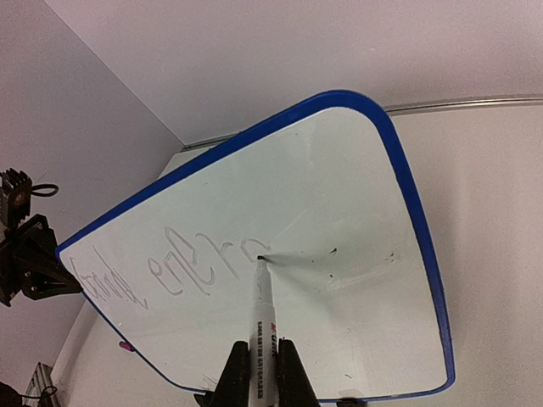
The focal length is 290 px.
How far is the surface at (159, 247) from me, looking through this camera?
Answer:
Depth: 16.9 cm.
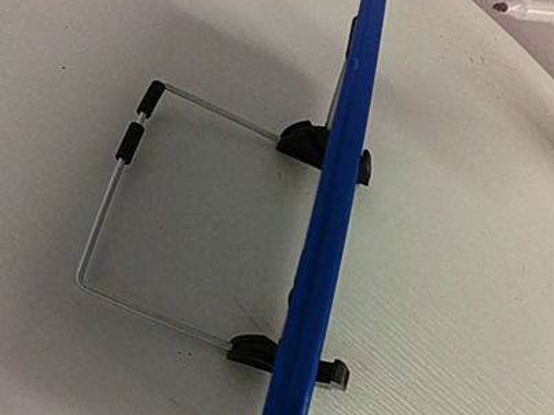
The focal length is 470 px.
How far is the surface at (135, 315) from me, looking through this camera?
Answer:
Depth: 25.6 cm.
